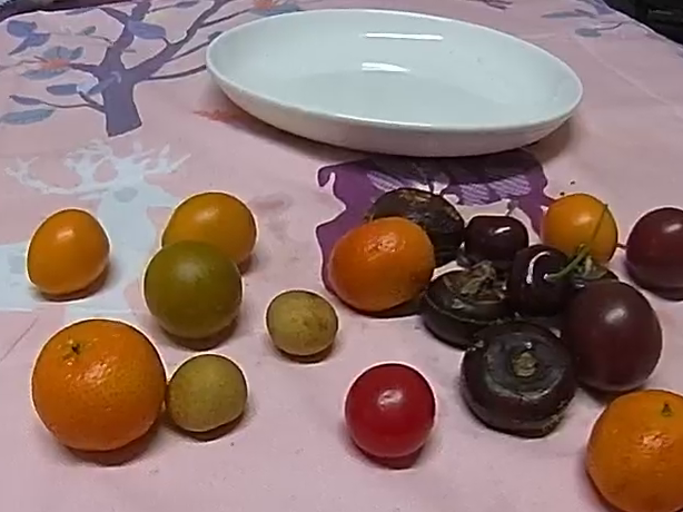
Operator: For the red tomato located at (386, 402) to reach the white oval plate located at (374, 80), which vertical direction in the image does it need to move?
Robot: Up
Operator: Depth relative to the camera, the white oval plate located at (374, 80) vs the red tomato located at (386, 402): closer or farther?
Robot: Farther
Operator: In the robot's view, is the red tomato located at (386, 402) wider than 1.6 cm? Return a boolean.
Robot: True
